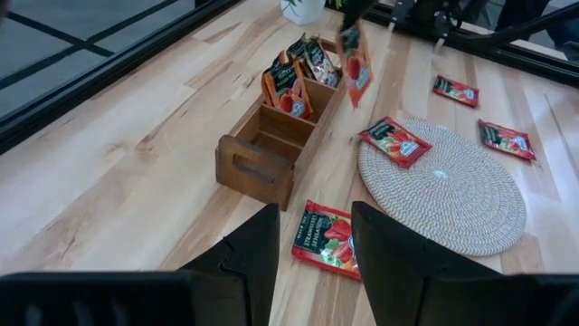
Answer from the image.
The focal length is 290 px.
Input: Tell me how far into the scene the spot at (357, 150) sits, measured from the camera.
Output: 0.364m
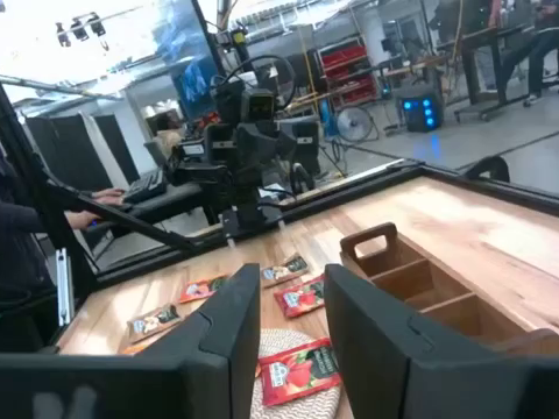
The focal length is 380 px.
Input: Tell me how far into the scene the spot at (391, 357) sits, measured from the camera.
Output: 0.066m
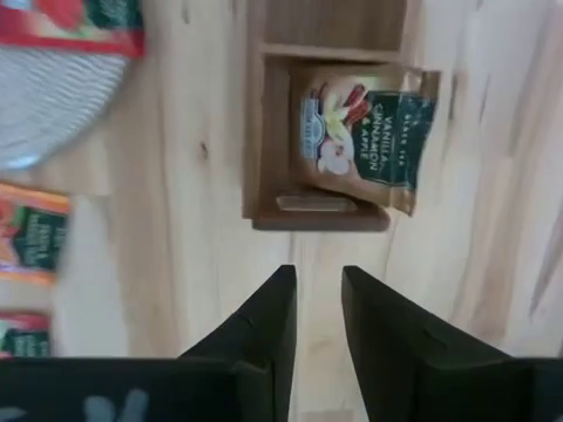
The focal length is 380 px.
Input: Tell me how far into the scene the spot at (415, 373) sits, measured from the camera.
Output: 0.060m
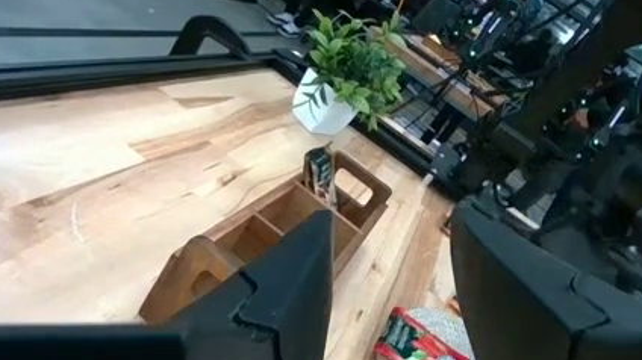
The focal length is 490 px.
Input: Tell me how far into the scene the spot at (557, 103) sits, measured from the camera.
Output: 0.629m
